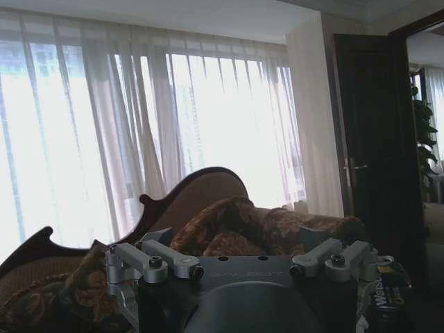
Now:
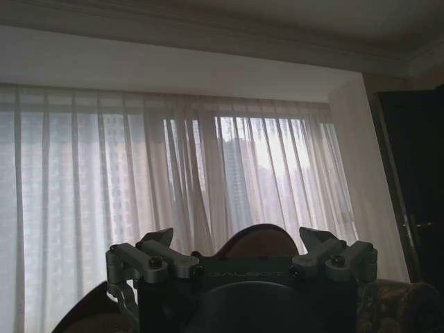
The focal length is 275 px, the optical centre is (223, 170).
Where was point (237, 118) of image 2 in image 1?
[191, 57]
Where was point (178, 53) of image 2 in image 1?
out of view
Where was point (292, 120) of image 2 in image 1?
[249, 62]
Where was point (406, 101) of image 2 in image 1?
[359, 46]
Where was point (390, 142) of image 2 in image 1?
[340, 88]
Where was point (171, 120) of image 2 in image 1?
[116, 55]
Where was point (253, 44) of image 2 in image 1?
out of view
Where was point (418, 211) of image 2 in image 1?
[358, 155]
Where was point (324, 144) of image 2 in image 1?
[279, 89]
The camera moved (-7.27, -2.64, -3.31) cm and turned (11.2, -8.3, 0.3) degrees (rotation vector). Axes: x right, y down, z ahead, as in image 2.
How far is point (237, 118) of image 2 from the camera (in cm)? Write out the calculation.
In image 1: (191, 57)
Lens distortion: small
Corrected for the turn = (191, 57) rotated by (-11.2, 8.3, -0.3) degrees = (231, 116)
Shift in x = 231 - 237 = -6 px, too small to triangulate
Depth by eye ≈ 293.3 cm
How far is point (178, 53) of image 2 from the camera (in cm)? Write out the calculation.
In image 1: out of view, so can't triangulate
Depth by eye ≈ 179.4 cm
